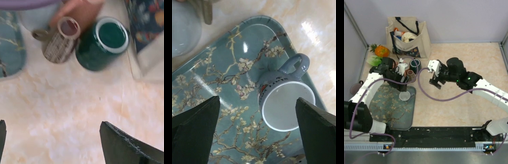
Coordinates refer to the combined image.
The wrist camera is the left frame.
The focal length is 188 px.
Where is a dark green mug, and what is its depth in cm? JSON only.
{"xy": [101, 43], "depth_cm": 34.5}
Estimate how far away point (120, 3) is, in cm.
48.7
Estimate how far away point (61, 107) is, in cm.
38.9
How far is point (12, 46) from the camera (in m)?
0.382
